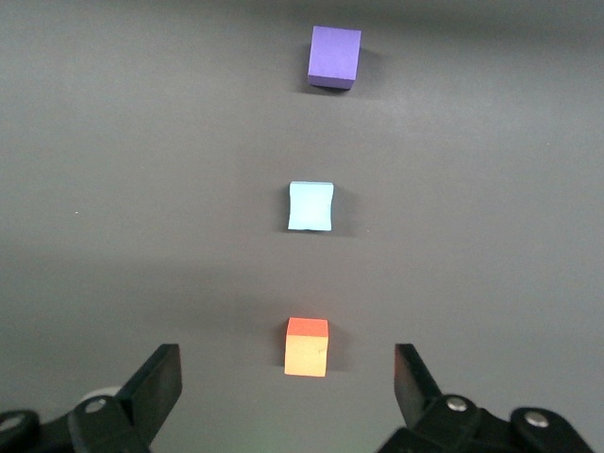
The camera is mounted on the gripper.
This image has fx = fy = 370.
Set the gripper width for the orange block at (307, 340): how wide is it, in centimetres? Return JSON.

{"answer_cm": 5.9}

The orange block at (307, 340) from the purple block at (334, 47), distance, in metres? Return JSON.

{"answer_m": 0.400}

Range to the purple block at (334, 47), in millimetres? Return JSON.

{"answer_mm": 462}

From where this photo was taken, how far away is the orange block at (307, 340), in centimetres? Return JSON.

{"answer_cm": 53.1}

